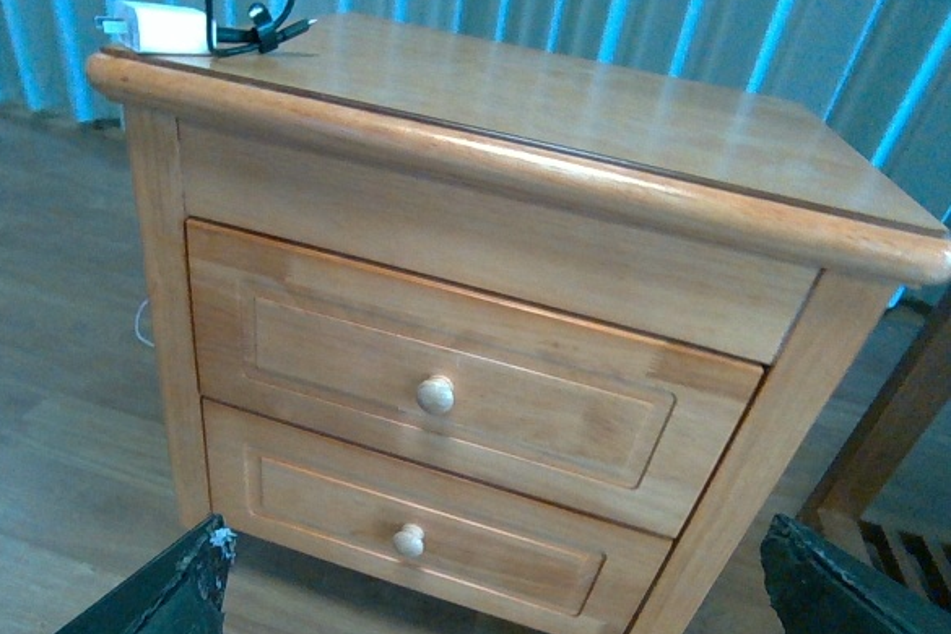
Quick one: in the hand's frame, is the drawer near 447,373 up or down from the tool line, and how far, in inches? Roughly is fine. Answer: Move the gripper 5 inches down.
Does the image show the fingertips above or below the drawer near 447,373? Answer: The fingertips appear below the drawer near 447,373 in the image.
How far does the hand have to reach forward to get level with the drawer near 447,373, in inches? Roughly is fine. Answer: Estimated 12 inches.
